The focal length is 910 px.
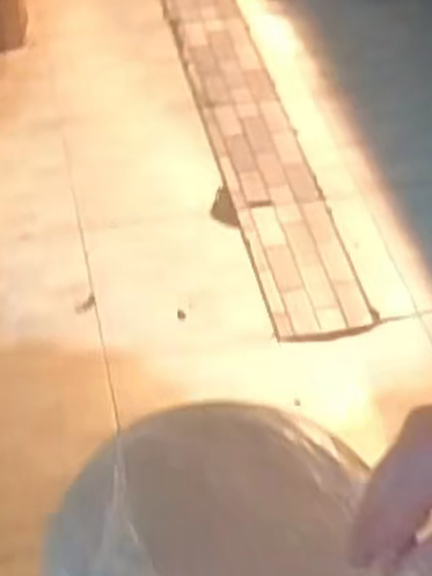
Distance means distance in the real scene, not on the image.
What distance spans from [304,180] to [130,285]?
0.425 meters

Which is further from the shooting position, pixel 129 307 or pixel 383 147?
pixel 383 147

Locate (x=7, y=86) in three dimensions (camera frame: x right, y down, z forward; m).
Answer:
(-0.416, -0.402, 1.773)

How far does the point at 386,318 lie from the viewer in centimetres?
161.0

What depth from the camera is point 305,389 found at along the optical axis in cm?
155.7

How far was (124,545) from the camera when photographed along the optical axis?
747 millimetres

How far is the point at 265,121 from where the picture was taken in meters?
1.853

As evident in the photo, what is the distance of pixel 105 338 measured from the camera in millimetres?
1545

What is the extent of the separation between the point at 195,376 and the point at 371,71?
836 millimetres

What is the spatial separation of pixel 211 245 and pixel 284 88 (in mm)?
458

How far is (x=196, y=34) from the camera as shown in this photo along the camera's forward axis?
1.975 meters

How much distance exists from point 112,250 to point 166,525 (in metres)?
0.926

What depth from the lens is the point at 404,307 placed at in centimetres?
163.3

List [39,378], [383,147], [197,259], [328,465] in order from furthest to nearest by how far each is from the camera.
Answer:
1. [383,147]
2. [197,259]
3. [39,378]
4. [328,465]

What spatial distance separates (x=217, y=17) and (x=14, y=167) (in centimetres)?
63.3

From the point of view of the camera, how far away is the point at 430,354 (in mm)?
1605

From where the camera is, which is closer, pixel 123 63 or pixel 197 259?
pixel 197 259

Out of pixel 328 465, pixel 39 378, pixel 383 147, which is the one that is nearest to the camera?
pixel 328 465

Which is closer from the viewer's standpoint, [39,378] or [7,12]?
[39,378]

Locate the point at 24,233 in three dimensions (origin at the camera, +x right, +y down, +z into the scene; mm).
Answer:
(-345, -98, 1630)

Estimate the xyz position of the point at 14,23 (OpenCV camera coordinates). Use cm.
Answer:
(-41.0, -53.8, 180.1)

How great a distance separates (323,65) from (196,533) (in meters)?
1.407

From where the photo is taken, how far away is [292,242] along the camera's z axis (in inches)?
66.47
